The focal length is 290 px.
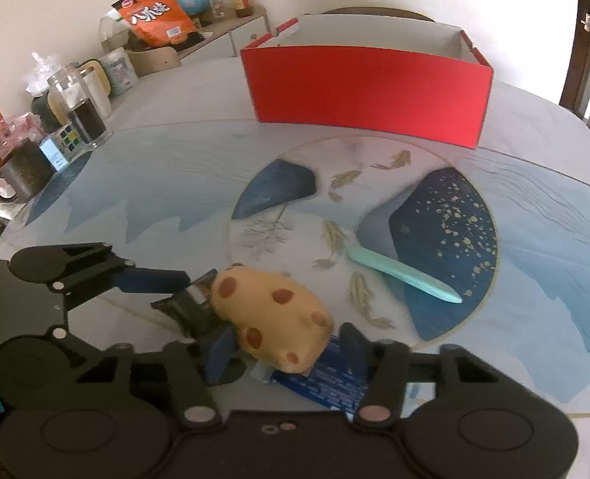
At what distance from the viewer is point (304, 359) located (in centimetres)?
12.4

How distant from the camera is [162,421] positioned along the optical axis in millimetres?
48

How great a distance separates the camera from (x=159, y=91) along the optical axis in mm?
557

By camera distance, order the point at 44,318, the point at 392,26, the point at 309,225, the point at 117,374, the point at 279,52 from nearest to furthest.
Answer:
the point at 117,374 → the point at 44,318 → the point at 309,225 → the point at 279,52 → the point at 392,26

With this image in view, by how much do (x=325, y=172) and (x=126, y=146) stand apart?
0.339m

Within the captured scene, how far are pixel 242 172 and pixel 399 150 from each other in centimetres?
17.3

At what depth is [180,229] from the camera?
271mm

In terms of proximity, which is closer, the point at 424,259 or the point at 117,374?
the point at 117,374

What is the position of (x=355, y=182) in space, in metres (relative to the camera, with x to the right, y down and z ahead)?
(0.058, -0.055, 0.277)

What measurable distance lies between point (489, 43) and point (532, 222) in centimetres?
105.1

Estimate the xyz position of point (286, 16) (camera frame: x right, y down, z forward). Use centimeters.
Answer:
(-3.1, -93.7, 97.7)

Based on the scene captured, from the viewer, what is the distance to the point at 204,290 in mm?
190

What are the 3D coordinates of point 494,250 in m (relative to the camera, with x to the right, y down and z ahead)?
(0.170, 0.006, 0.210)

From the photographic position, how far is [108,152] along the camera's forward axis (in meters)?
0.416

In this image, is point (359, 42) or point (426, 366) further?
point (359, 42)

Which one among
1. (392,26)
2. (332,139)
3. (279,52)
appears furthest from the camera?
(392,26)

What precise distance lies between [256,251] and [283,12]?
1.204 m

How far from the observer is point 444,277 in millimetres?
204

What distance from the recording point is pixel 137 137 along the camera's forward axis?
1.392 feet

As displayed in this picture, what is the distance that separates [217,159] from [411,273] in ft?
0.820

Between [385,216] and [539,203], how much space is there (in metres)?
0.184

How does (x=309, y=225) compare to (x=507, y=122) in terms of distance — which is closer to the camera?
(x=309, y=225)

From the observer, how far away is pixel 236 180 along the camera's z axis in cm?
30.3
